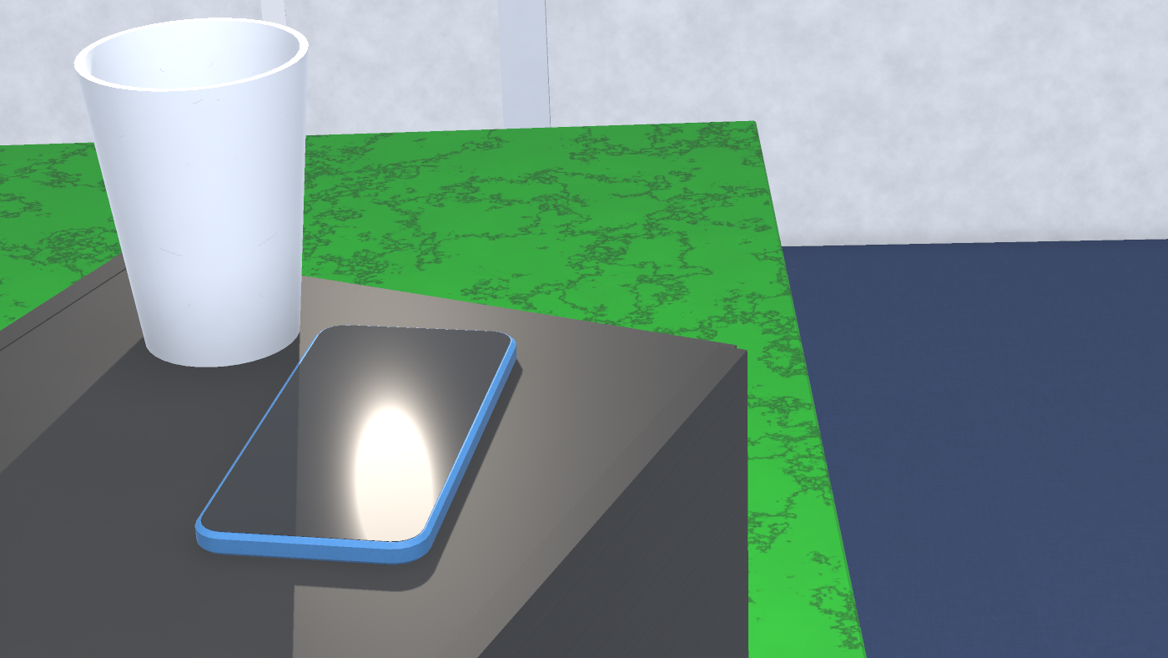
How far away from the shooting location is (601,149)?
197.6cm

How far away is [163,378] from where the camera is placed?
0.846 metres

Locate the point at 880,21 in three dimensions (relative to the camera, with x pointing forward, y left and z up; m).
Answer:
(3.983, -0.514, 0.533)

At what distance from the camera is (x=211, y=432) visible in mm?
805

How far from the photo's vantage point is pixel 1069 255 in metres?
4.088

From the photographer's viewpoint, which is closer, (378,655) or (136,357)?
(378,655)

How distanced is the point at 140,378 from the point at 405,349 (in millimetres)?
99

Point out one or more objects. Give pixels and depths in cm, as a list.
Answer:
- cup (204, 179): 81.3 cm

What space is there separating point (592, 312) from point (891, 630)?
144.5 cm

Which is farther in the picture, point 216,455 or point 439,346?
point 439,346

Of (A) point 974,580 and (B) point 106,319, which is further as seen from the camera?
(A) point 974,580

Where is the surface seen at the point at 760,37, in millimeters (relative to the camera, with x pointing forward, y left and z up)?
(4002, -307, 508)

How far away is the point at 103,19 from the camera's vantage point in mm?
4024

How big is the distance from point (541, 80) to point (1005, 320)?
5.008 ft

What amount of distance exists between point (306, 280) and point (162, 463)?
15.6 cm

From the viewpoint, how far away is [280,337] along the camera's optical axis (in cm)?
86.2

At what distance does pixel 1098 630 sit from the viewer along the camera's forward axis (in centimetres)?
298.2

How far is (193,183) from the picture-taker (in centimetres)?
81.3
